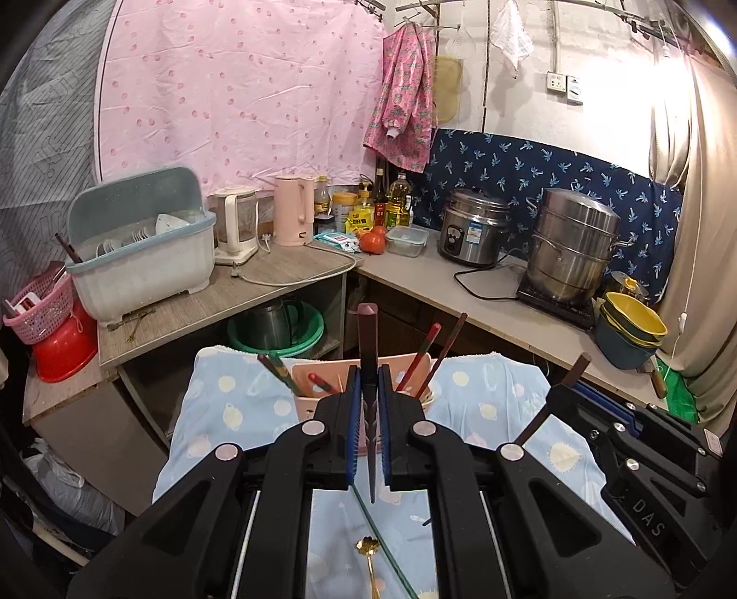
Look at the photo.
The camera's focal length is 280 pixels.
closest between the dark chopstick located at (368, 337) and the L-shaped counter located at (292, 265): the dark chopstick
farther-by the steel steamer pot located at (570, 243) vs the dish-drainer box located at (137, 258): 17.9cm
the rice cooker located at (474, 226) z-depth: 91.1cm
sensor-to-blue cloth located at (240, 406) distance: 42.0cm
the spot at (519, 209) depth value: 103.6cm
the spot at (459, 443)/the spot at (329, 143) farther from lens: the spot at (329, 143)
